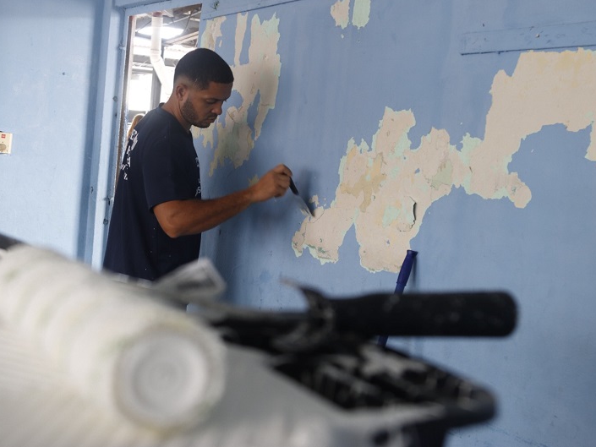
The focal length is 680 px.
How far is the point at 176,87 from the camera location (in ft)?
8.38

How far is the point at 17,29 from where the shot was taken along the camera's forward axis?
3.56 m

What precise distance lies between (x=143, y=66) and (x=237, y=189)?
13.2 feet

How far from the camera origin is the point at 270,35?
2.68 metres

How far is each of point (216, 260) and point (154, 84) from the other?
3.21 meters

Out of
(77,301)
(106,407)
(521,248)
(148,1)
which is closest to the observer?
(106,407)

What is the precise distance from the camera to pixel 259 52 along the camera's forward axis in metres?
2.73

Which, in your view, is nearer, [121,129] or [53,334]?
[53,334]

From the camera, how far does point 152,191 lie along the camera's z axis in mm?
2320

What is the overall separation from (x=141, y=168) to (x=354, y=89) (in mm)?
827

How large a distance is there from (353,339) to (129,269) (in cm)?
187

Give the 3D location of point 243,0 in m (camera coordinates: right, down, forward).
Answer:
(-0.23, -0.93, 2.81)

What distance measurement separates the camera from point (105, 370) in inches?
21.8

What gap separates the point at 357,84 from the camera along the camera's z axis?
90.9 inches

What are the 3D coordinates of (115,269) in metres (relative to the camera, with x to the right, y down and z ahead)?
(-0.68, 0.17, 2.53)

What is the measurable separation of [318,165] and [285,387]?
71.8 inches

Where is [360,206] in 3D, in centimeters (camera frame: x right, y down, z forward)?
(21, -6, 226)

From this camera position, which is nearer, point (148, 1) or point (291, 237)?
point (291, 237)

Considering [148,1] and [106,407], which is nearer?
[106,407]

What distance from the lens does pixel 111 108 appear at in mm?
3833

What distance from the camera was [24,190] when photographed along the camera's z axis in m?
3.69

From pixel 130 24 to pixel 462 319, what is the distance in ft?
11.4

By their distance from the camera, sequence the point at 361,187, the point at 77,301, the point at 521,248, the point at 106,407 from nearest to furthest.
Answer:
the point at 106,407, the point at 77,301, the point at 521,248, the point at 361,187
